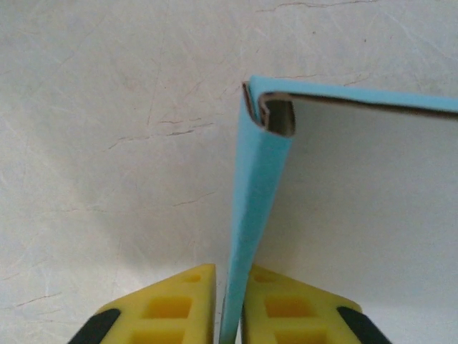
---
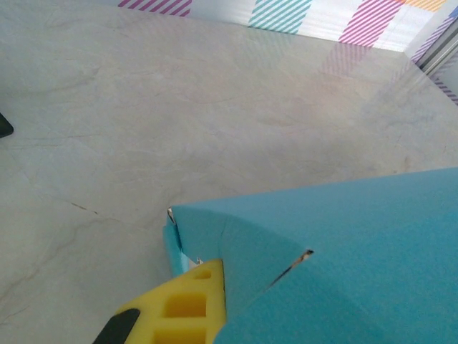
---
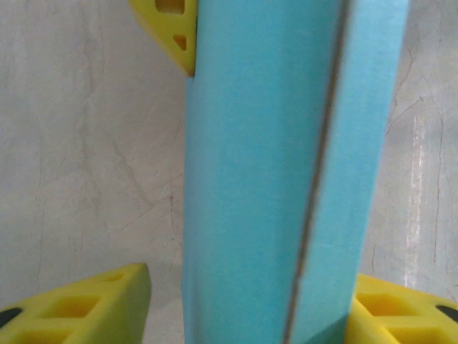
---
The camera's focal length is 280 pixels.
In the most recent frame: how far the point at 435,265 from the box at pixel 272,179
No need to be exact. Somewhere around 7 in.
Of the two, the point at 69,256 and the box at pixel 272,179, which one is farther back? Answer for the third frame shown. The point at 69,256 sits farther back.
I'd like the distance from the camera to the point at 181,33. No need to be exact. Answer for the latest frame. Depth: 4 in.
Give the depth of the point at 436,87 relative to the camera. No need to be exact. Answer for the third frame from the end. It's roughly 5 in from the lens.
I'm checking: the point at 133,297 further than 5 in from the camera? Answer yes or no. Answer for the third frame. no
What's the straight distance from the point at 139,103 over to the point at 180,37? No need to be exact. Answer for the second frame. Approximately 5 in.
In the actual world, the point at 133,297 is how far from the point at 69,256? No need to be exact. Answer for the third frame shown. Looks like 7 in.
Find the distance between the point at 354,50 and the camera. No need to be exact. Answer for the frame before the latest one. Depth: 19 in.
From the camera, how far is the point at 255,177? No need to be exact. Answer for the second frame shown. Somewhere near 9 in.
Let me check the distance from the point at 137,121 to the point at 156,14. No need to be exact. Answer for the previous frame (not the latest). ~7 in
